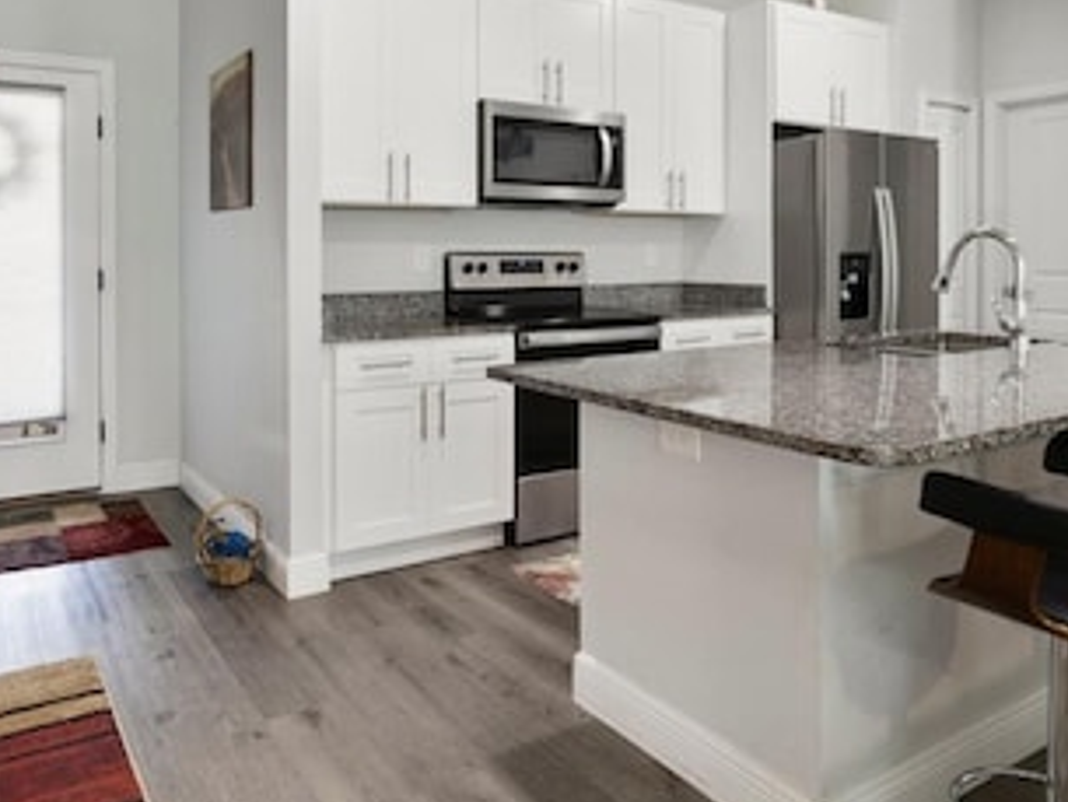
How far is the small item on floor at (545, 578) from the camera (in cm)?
343.3
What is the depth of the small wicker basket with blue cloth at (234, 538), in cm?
330.6
